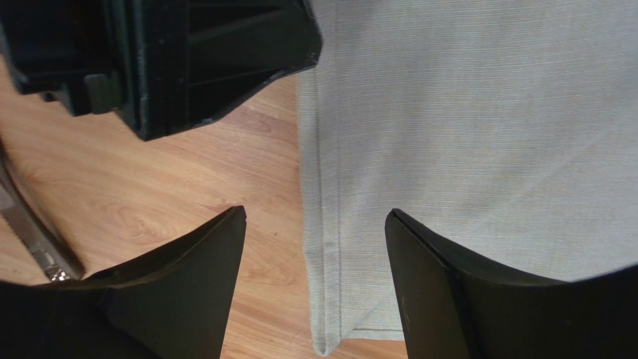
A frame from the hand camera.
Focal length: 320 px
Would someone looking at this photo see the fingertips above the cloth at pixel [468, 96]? No.
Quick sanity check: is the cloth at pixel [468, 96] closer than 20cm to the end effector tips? Yes.
